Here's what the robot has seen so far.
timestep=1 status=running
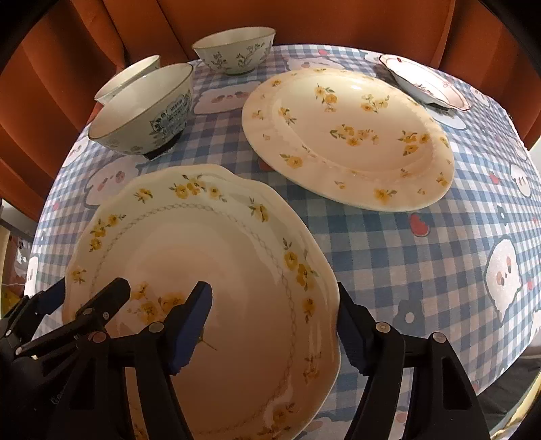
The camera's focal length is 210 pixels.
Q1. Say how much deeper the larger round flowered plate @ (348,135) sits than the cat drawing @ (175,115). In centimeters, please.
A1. 2.2cm

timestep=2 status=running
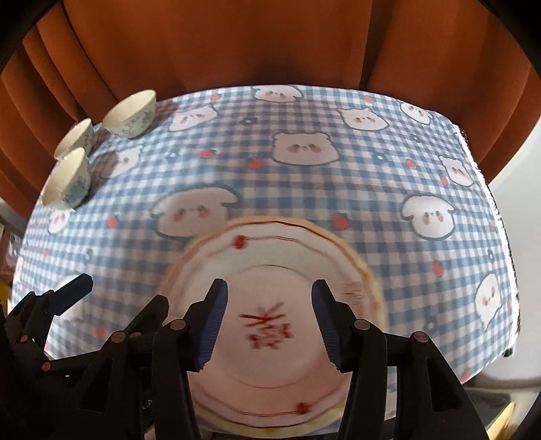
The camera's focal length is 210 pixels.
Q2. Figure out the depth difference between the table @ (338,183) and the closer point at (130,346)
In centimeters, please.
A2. 19.7cm

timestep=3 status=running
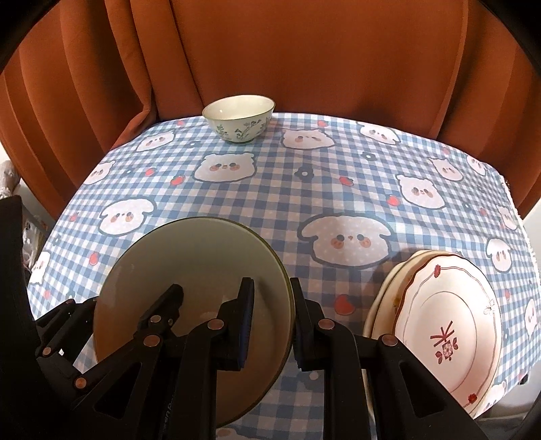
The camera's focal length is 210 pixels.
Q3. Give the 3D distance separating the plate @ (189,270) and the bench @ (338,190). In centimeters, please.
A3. 22.1cm

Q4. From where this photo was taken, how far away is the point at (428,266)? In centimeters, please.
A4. 14.8cm

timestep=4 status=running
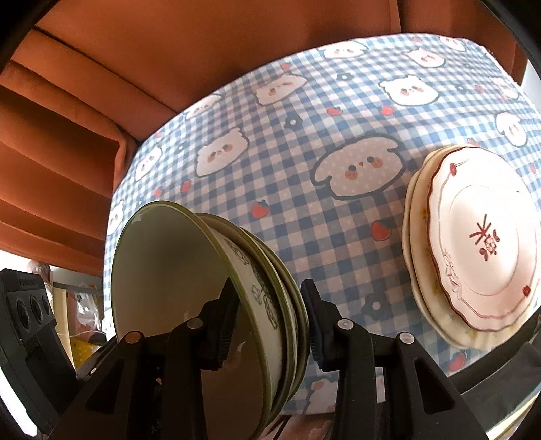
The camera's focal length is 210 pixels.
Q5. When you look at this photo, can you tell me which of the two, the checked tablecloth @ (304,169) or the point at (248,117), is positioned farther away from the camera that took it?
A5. the point at (248,117)

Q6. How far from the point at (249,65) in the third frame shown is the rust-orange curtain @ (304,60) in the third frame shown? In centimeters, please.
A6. 11.2cm

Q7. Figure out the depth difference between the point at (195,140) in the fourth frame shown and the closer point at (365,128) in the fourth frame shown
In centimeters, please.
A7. 12.1cm

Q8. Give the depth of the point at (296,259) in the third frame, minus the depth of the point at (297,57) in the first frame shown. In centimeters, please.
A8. -5.0cm

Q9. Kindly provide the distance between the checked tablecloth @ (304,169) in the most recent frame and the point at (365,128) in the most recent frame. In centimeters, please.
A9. 10.2cm

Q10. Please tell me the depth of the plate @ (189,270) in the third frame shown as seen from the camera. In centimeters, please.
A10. 13.8cm

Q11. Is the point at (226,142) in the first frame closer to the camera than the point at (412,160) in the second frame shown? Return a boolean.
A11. true

